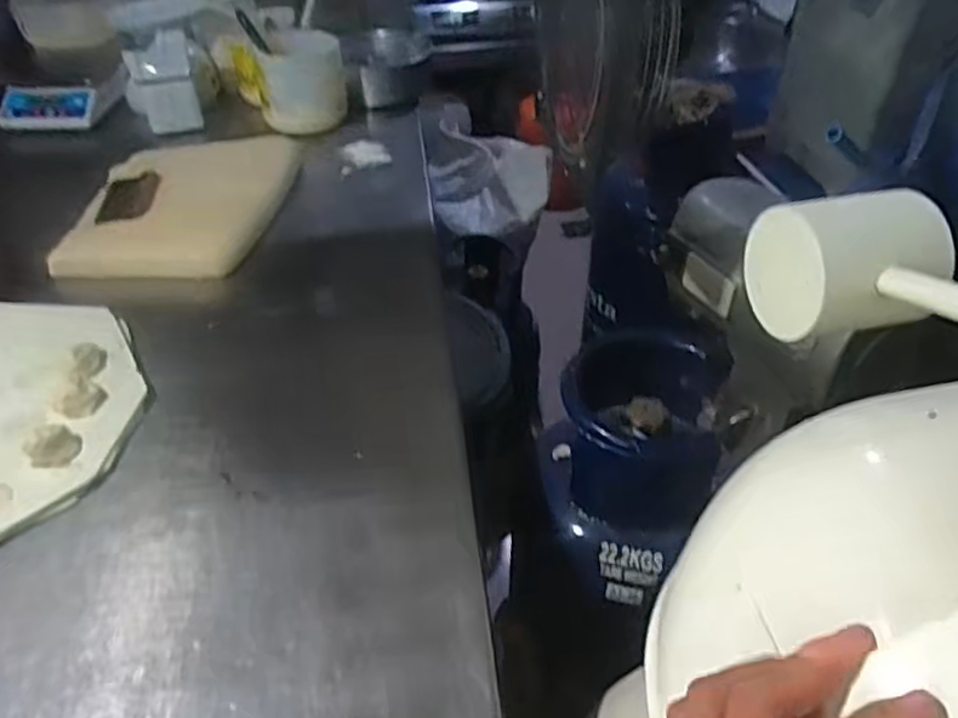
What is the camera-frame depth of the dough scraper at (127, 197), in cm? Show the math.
Edge pixels: (95, 223), (159, 175)
True span across the line of sight ≈ 12.1 cm
Span in the image = √((159 − 95)² + (223 − 175)²) = 80 px
Focal length ≈ 710 px
Distance from the camera = focal length × true span ÷ span in the image = 710 × 12.1 ÷ 80 = 107.4 cm
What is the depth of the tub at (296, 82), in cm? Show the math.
Edge pixels: (301, 28), (301, 135)
True span across the line of sight ≈ 19.9 cm
Span in the image = 135 − 28 = 107 px
Distance from the camera = focal length × true span ÷ span in the image = 710 × 19.9 ÷ 107 = 132.0 cm
